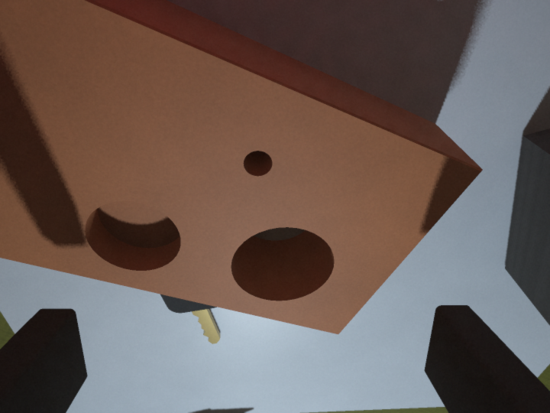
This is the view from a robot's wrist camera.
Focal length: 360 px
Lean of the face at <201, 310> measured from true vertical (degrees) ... 85 deg
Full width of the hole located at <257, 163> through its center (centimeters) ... 0.7 centimetres
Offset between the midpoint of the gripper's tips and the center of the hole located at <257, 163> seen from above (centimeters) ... 4.1 centimetres
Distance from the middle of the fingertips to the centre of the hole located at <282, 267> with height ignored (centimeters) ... 0.9 centimetres
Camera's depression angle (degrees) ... 54 deg
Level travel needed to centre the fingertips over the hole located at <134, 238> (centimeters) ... 3.9 centimetres
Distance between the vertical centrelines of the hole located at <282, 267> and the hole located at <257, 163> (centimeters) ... 3.8 centimetres
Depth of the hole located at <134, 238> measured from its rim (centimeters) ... 1.0 centimetres
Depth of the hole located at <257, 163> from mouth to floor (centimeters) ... 1.1 centimetres
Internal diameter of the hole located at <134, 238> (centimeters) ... 2.6 centimetres
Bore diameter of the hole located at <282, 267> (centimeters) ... 3.2 centimetres
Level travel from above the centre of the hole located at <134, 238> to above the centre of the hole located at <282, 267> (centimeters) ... 4.5 centimetres
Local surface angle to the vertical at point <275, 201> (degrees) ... 90 deg
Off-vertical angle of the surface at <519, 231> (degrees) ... 0 deg
